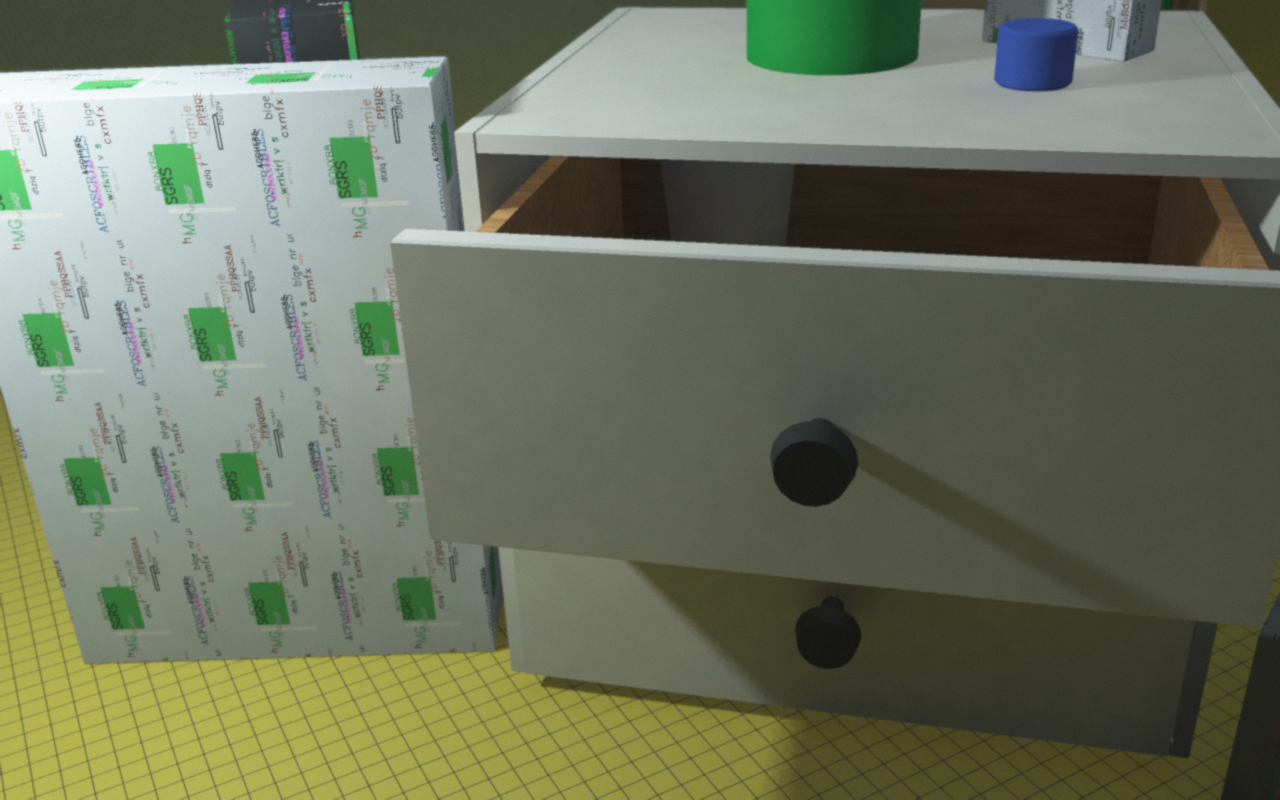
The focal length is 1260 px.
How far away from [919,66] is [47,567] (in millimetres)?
547

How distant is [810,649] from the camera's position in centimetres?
52.7

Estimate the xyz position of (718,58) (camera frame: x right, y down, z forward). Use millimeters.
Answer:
(37, -163, 602)

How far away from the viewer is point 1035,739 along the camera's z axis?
22.40 inches

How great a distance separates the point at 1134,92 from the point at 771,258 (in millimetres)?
219

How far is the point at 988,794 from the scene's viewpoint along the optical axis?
0.54 m

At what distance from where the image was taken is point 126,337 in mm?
558

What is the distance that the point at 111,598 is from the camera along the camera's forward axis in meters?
0.62

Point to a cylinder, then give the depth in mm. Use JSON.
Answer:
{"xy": [1036, 54], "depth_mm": 517}

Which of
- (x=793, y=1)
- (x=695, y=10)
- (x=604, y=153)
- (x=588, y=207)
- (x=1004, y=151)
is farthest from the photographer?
(x=695, y=10)

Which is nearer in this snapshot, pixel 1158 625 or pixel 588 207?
pixel 1158 625

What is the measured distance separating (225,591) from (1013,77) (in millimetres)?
436

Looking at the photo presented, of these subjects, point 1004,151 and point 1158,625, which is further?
point 1158,625

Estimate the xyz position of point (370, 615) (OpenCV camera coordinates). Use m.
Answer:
(-0.134, 0.107, 0.628)

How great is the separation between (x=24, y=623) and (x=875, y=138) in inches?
20.13

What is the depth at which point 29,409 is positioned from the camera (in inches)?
22.61

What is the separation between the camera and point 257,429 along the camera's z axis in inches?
22.80

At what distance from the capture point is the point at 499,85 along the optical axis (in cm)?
171.8
